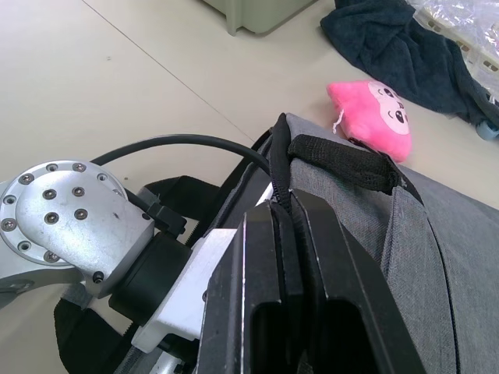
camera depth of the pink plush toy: 0.295 m
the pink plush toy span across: 0.091 m
